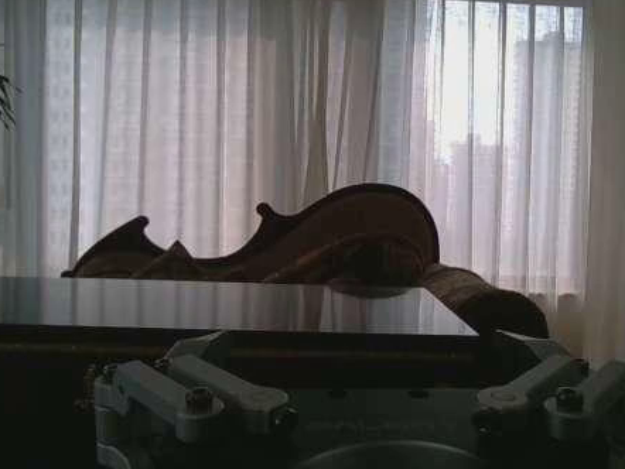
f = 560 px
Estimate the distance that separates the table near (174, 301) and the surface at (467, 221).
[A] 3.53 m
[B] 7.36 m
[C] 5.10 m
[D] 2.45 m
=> D
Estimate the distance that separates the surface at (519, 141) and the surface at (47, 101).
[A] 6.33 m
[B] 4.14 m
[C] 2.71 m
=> C
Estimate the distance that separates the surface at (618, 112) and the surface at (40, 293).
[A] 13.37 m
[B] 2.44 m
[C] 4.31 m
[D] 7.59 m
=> B
